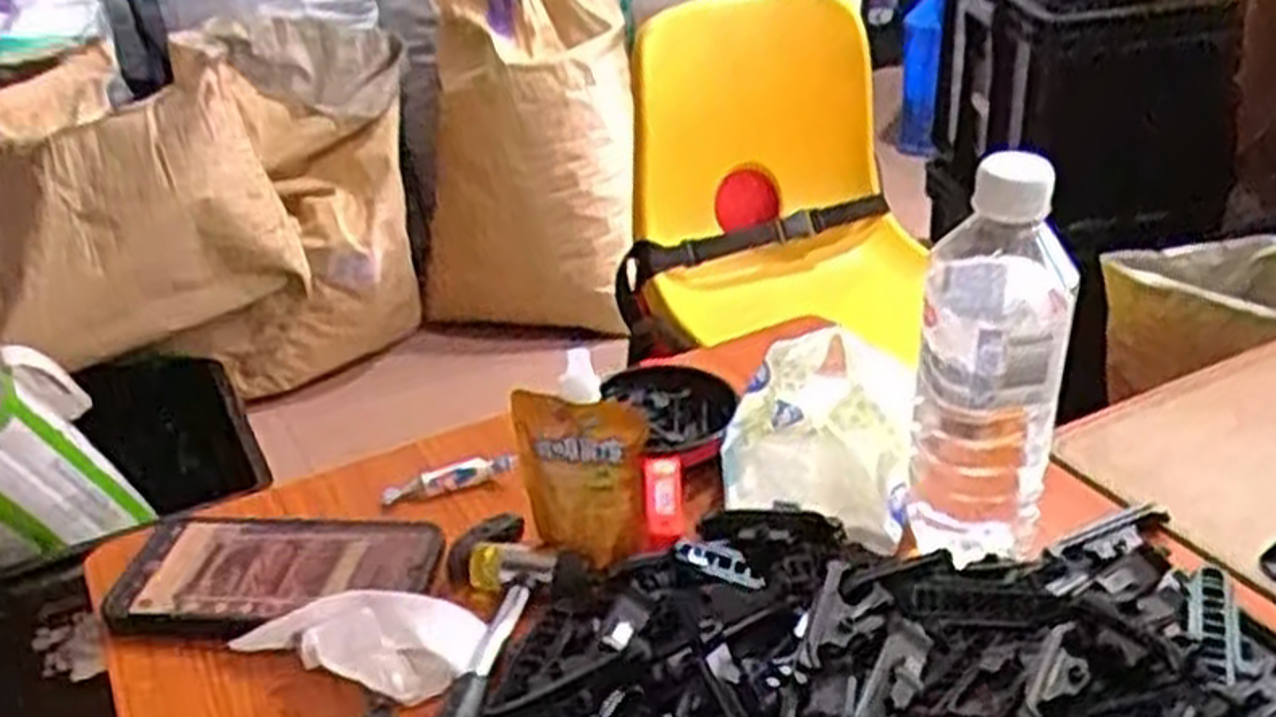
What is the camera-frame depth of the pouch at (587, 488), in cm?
61.3
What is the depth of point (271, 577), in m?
0.609
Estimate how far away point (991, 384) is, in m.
0.544
